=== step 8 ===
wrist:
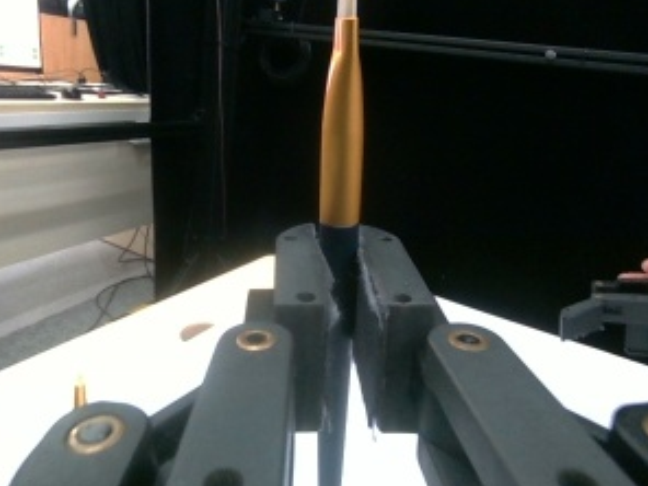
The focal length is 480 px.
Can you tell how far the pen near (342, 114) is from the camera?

That's 3.6 inches.

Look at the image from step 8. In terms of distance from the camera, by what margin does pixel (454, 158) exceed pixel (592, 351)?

The gap is 28.1 inches.

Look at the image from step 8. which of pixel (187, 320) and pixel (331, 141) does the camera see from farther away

Pixel (187, 320), by depth.

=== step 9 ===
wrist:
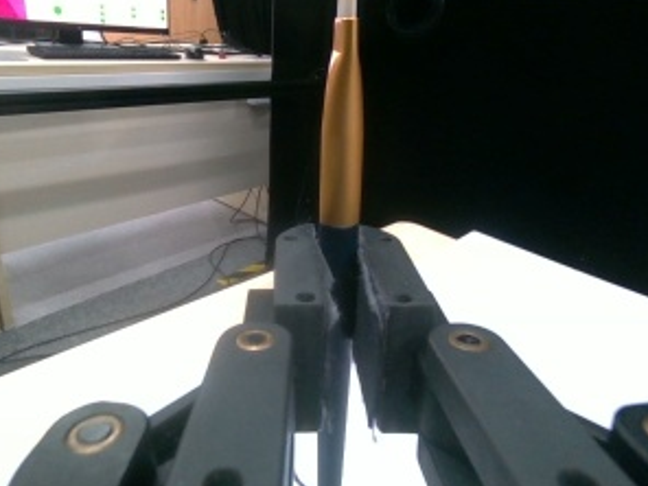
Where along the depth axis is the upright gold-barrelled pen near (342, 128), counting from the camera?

Its depth is about 3.6 inches.

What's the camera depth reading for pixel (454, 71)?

53.1 inches from the camera.

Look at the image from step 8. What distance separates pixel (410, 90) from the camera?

Estimated at 50.5 inches.

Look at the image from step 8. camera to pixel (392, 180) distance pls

About 53.9 inches from the camera.

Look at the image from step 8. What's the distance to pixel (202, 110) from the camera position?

It's about 57.5 inches away.

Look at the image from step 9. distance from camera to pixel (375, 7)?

I'd say 55.2 inches.

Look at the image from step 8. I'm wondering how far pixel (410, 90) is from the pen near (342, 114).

About 50.1 inches, straight-line.

